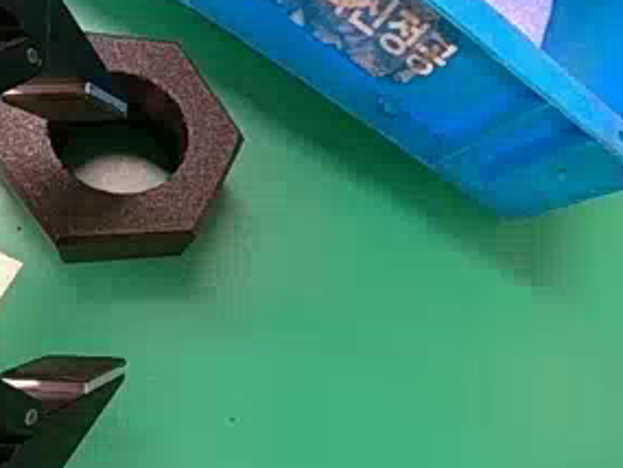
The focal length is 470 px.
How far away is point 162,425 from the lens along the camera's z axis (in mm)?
217

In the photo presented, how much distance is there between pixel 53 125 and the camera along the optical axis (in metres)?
0.203

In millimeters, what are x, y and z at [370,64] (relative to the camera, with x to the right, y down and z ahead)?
(33, -94, 260)

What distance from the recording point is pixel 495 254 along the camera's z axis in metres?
0.313

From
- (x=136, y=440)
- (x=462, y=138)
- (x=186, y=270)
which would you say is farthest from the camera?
(x=462, y=138)

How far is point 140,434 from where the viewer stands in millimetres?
213

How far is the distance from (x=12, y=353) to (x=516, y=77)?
0.258 m

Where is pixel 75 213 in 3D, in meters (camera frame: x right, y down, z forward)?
(-0.086, -0.008, 0.175)

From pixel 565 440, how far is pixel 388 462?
137 mm

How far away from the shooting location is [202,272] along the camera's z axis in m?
0.238

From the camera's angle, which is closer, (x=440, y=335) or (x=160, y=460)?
(x=160, y=460)

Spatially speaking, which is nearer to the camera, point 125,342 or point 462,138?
point 125,342

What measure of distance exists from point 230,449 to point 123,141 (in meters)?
0.159

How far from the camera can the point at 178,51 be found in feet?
0.675

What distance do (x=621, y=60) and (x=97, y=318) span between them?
1.072ft

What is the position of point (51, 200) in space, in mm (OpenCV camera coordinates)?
(-93, -12, 173)

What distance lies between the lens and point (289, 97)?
27.8 cm

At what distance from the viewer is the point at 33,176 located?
17.2cm

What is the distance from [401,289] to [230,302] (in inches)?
4.01

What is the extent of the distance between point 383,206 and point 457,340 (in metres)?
0.095

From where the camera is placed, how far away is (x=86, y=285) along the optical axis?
0.713ft

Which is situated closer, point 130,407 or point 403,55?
point 130,407

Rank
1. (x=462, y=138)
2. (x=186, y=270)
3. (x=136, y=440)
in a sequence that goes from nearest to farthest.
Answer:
(x=136, y=440), (x=186, y=270), (x=462, y=138)
